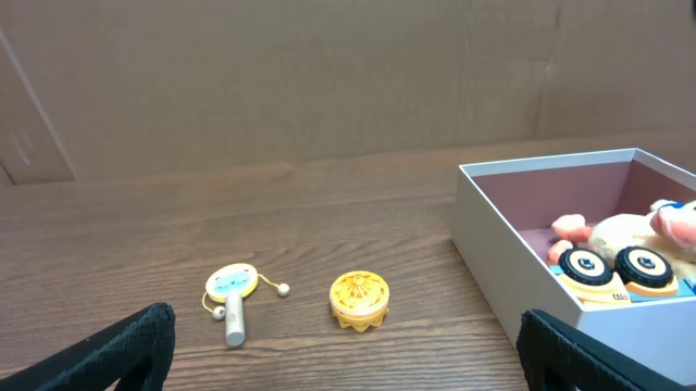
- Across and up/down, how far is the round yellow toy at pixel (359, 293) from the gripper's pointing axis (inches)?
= right 0.4 / down 5.4
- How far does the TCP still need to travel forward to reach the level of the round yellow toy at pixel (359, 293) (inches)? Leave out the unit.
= 6.5
